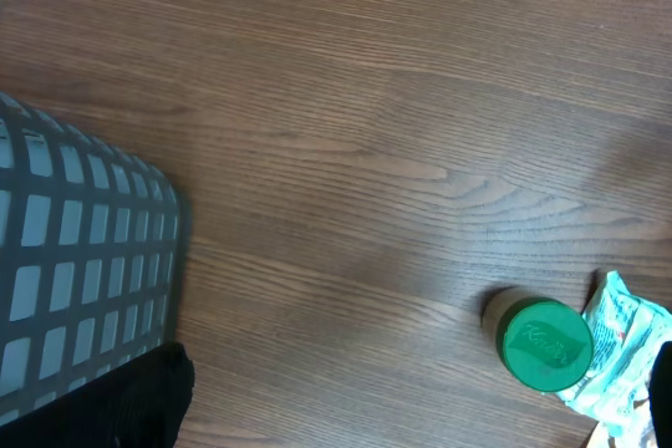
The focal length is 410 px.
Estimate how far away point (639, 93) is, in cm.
38.0
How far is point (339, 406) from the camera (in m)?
0.377
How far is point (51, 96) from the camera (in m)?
0.398
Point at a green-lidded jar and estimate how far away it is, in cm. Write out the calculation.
Position in the image: (538, 331)
Edges: (512, 374), (560, 303)
Apparent size = √((560 - 512)² + (374 - 303)²) = 86 px
Physical size ≈ 6.2 cm
Distance = focal length × physical size / apparent size = 410 × 6.2 / 86 = 29.6 cm
